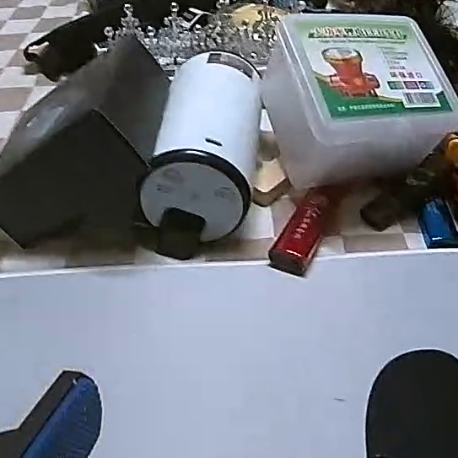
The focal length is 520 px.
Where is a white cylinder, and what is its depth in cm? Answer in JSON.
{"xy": [205, 159], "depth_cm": 25.2}
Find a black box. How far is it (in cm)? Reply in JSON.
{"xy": [73, 159], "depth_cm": 23.4}
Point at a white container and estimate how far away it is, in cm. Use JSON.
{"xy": [359, 99], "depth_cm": 27.4}
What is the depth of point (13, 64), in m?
0.413
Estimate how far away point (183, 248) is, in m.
0.276
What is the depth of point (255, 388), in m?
0.223
